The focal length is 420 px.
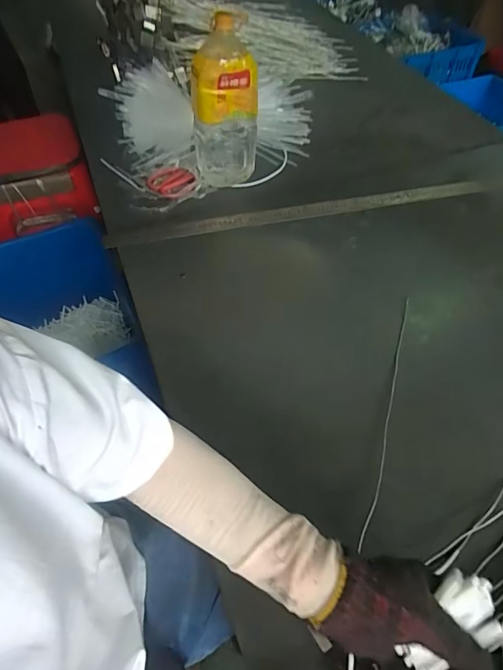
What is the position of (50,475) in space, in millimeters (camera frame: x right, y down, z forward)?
(-137, 95, 286)

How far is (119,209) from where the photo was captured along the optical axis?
789 mm

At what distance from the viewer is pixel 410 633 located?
0.324 m

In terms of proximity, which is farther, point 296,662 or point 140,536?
point 140,536

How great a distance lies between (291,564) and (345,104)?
1.241m

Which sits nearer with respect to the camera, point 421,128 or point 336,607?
point 336,607

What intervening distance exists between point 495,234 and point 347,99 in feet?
2.138

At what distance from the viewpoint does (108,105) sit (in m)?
0.826

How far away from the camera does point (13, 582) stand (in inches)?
8.81

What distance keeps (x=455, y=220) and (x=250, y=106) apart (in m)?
0.468

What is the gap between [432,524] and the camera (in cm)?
50.2

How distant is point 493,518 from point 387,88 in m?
1.108

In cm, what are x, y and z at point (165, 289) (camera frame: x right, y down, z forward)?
(-14.6, -7.8, 70.6)

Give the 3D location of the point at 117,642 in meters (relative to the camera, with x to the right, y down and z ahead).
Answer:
(-0.109, 0.249, 0.344)

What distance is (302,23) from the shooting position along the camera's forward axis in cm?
123.3

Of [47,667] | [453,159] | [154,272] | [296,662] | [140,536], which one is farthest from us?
[453,159]

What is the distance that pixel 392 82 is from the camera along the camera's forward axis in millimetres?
1116

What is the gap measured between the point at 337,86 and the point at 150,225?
2.621 feet

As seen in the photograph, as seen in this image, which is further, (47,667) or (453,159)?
(453,159)

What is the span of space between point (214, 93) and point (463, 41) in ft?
5.418

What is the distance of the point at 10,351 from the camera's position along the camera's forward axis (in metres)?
0.271

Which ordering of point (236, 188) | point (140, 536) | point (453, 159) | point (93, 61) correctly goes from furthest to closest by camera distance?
1. point (93, 61)
2. point (453, 159)
3. point (236, 188)
4. point (140, 536)

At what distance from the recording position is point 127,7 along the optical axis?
0.880 meters
